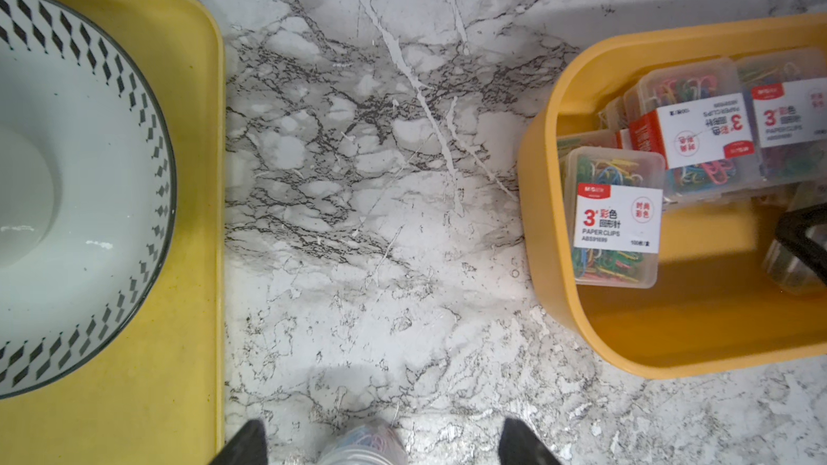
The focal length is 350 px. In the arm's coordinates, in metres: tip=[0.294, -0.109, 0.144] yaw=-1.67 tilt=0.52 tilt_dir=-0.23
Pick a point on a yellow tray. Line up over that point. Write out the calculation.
Yellow tray: pixel (73, 457)
Spot straight below the gripper: (363, 330)
Gap right in the image ~ -0.177 m
Gap up in the image ~ -0.069 m
Image right, in the arm's axes = (cos(yaw), sin(yaw)) = (cos(-1.67), sin(-1.67)) = (-0.099, -0.995)
Image up, in the arm's axes = (-sin(yaw), cos(yaw)) = (0.995, -0.099)
Move = gap right * image right + gap up * image up = -0.177 * (-0.099, -0.995) + (-0.069) * (0.995, -0.099) = (-0.051, 0.183) m
Goal = tip + move = (0.294, -0.109) + (-0.051, 0.183) = (0.243, 0.074) m
Length of the move = sqrt((-0.051)**2 + 0.183**2) = 0.190 m
Lined up already (within 0.02 m)? 0.190 >= 0.02, so no
